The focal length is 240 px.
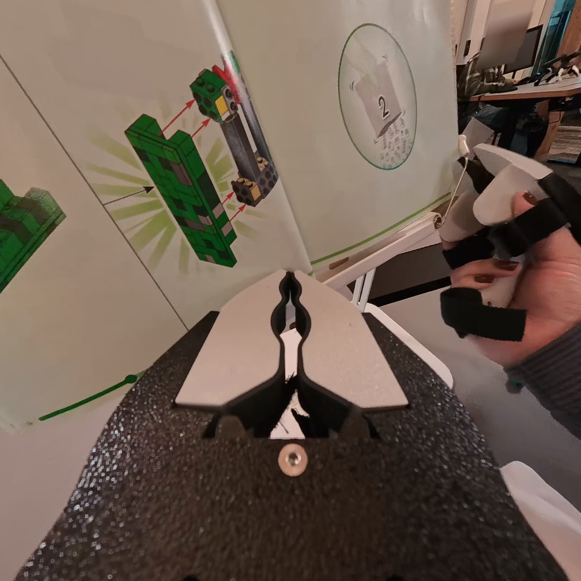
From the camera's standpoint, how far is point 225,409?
6.3cm

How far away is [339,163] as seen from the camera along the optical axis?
0.531 ft

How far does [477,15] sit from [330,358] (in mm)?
5004

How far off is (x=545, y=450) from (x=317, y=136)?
312mm

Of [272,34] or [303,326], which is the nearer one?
[303,326]

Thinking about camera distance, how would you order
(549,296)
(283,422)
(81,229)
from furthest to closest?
(283,422) → (549,296) → (81,229)

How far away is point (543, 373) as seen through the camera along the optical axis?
15.9cm

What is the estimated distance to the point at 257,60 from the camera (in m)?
0.12

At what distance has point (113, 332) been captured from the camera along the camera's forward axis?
0.344 feet

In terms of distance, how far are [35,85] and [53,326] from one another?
83mm

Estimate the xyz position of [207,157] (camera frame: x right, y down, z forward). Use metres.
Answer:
(-0.039, -0.062, 0.113)

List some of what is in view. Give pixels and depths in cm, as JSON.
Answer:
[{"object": "white stand", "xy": [377, 260], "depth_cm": 18.2}, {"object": "open instruction booklet", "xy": [314, 157], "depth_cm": 15.1}]

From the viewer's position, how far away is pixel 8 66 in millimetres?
77

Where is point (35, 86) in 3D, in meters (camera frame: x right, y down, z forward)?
(-0.085, -0.067, 0.081)

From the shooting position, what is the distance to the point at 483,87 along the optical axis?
2.23m

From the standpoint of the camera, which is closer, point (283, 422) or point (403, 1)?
point (403, 1)

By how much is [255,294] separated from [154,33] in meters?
0.11

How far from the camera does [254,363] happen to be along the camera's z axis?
2.95 inches
